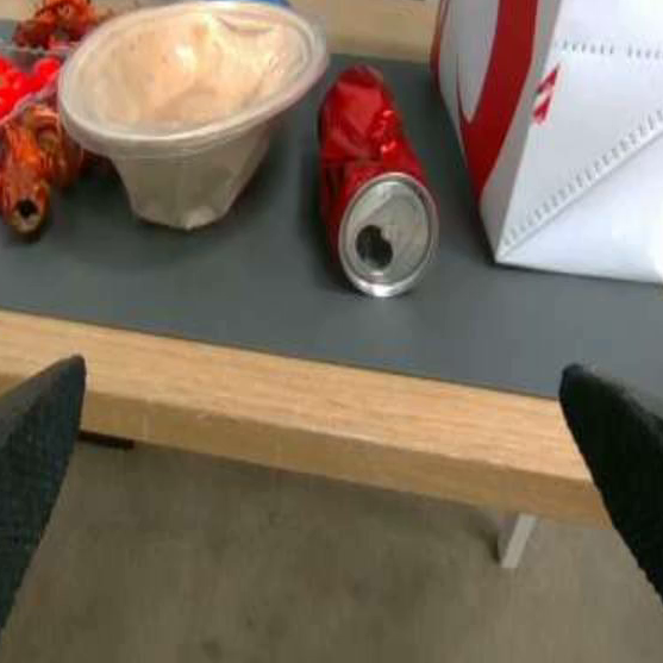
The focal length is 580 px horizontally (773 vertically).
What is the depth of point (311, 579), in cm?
114.2
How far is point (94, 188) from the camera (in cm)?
40.0
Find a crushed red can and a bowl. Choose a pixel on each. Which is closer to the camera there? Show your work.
Crushed red can: pixel (377, 207), depth ≈ 30.9 cm
Bowl: pixel (175, 91), depth ≈ 43.0 cm
Comparison: 30.9 < 43.0
Closer to the camera: crushed red can
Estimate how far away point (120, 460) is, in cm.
130.7
